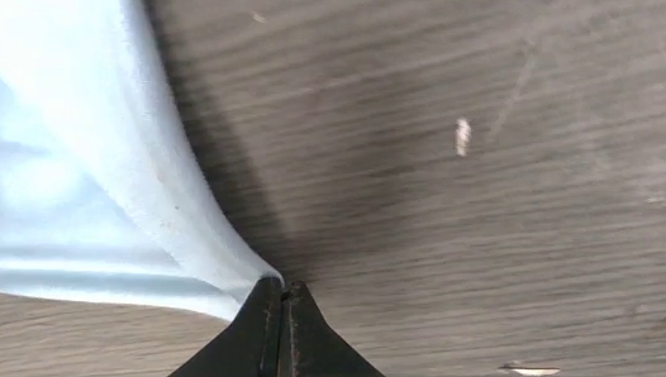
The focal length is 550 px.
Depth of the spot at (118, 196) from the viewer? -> About 5.8 inches from the camera.
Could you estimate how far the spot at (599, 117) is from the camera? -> I'd say 4.8 inches.
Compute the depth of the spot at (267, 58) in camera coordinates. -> Roughly 5.1 inches.
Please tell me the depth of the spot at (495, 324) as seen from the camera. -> Around 5.7 inches.
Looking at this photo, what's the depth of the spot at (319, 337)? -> It's about 3.9 inches away.
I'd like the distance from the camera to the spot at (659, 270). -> Its depth is about 5.2 inches.
